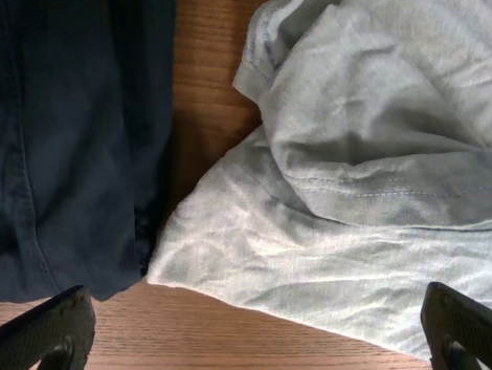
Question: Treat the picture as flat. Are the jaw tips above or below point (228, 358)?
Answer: above

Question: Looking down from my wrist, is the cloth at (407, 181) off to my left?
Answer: nope

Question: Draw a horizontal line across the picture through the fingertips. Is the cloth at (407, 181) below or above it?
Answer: above

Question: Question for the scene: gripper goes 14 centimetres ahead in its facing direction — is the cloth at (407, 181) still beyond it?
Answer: nope

